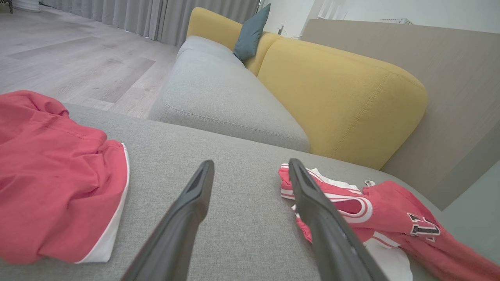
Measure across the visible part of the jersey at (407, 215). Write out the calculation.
Real size ≈ 7.7 cm
Edge pixels: (393, 246), (416, 198)
Size in pixels = √((416 - 393)² + (246 - 198)²) = 53 px
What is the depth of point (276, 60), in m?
1.276
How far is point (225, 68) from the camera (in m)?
1.099
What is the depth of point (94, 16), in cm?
269.0
